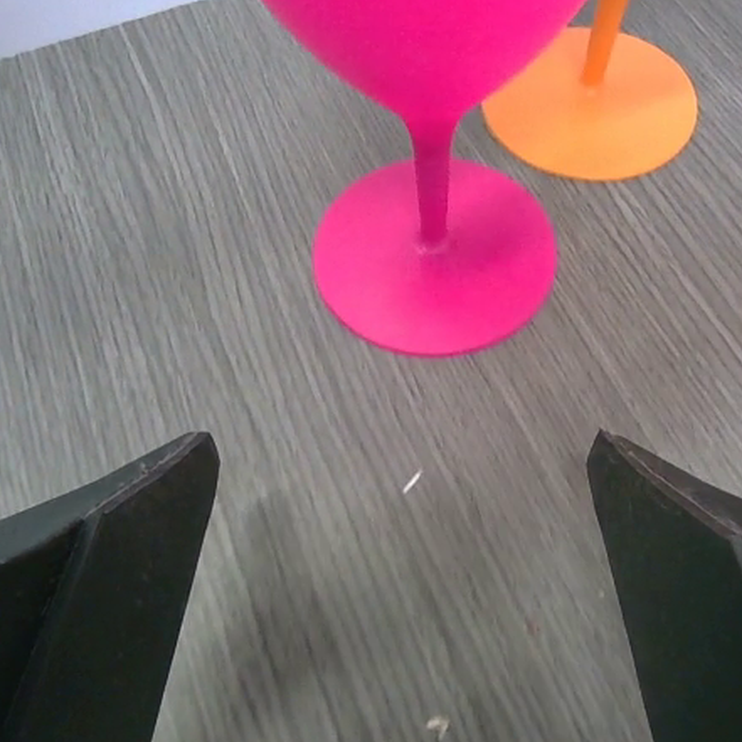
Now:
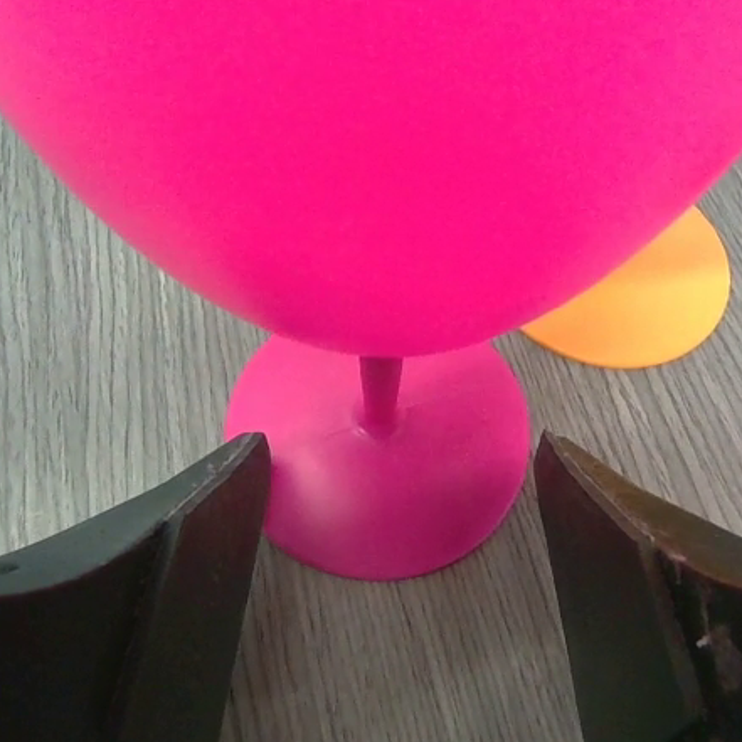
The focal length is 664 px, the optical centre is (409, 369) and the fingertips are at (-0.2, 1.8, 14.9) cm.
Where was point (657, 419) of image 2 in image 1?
[653, 212]
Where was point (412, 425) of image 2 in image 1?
[463, 240]
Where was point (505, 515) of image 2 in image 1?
[546, 297]
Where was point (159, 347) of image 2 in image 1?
[246, 225]
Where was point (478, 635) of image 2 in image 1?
[542, 381]
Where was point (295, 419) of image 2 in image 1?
[368, 251]
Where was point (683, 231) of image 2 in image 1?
[650, 68]
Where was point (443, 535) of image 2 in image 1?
[501, 315]
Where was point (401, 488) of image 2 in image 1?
[461, 286]
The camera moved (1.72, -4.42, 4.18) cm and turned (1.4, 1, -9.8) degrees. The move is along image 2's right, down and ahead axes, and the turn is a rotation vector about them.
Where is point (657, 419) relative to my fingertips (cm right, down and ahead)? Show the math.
In image 1: (653, 212)
Lens distortion: small
Without the rotation = (653, 212) rotated by (-1.4, -1, 9.8) degrees = (660, 272)
Parallax in y = 272 − 419 = -147 px
Pixels from centre = 272 − 369 = -97 px
Depth = (focal length × move down − pixels from centre × move ahead) / parallax = (664 × (-4.42) − (-97) × 4.18) / (-147) = (-2934.88 − (-405.46)) / (-147) = -2529.42 / (-147) = 17.2 cm
Right of the camera = (x − centre x) × depth / focal length = (657 − 409) × 17.2 / 664 = 6.4 cm
Down from the camera = (y − centre y) × depth / focal length = (419 − 369) × 17.2 / 664 = 1.3 cm
Offset = (right, down, depth) − fingertips = (6.4, 1.3, 17.2) − (-0.2, 1.8, 14.9) = (6.6, -0.5, 2.3) cm
If I closed now, would that point be between the fingertips? no
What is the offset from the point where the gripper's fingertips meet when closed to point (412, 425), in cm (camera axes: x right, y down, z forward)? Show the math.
In image 1: (463, 240)
Lens distortion: small
Without the rotation = (463, 240) rotated by (-1.4, -1, 9.8) degrees = (471, 267)
Parallax in y = 267 − 425 = -158 px
Pixels from centre = 267 − 369 = -102 px
Depth = (focal length × move down − pixels from centre × move ahead) / parallax = (664 × (-4.42) − (-102) × 4.18) / (-158) = (-2934.88 − (-426.36)) / (-158) = -2508.52 / (-158) = 15.9 cm
Right of the camera = (x − centre x) × depth / focal length = (412 − 409) × 15.9 / 664 = 0.1 cm
Down from the camera = (y − centre y) × depth / focal length = (425 − 369) × 15.9 / 664 = 1.3 cm
Offset = (right, down, depth) − fingertips = (0.1, 1.3, 15.9) − (-0.2, 1.8, 14.9) = (0.3, -0.5, 1.0) cm
If I closed now, would that point be between the fingertips? maybe
